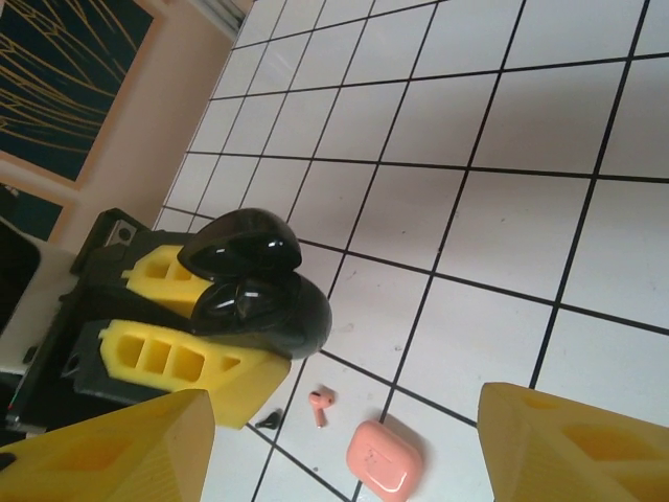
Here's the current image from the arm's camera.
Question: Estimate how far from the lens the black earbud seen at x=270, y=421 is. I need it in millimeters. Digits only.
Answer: 398

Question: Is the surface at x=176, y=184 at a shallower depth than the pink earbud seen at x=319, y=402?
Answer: No.

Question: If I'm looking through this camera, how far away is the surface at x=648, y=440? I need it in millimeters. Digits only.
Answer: 64

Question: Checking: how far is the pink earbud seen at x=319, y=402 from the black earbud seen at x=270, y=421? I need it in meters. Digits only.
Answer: 0.065

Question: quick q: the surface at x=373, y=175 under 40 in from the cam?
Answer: Yes.

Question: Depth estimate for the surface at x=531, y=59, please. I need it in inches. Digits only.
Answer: 14.4

